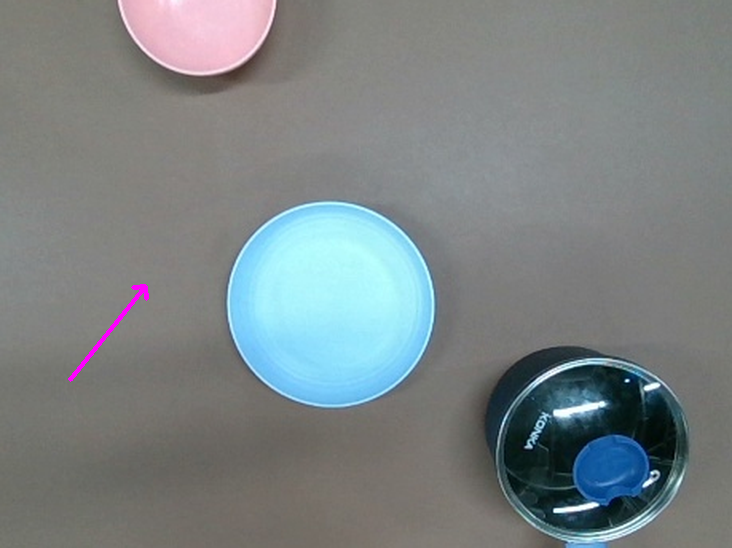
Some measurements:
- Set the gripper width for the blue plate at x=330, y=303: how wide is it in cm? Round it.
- 20 cm
